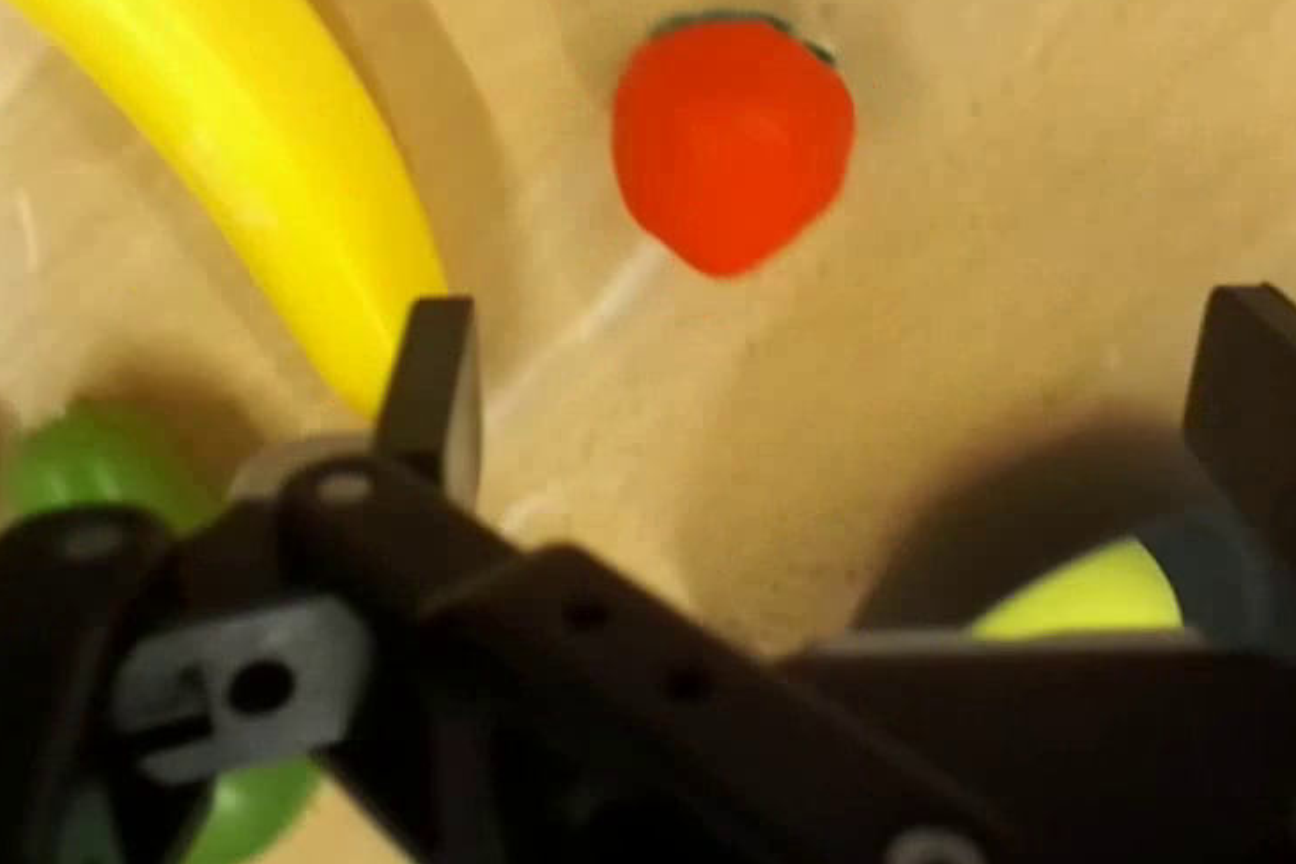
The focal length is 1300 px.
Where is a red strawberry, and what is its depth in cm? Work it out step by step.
Position in the image: (735, 140)
Edges: (637, 223), (814, 47)
Span in pixels = √((814 - 637)² + (223 - 47)²) = 250 px
True span ≈ 4.7 cm
Distance from the camera = focal length · true span / span in pixels = 1300 · 4.7 / 250 = 24.4 cm
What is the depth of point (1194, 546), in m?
0.306
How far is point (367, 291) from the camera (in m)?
0.242
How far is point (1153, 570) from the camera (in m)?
0.307
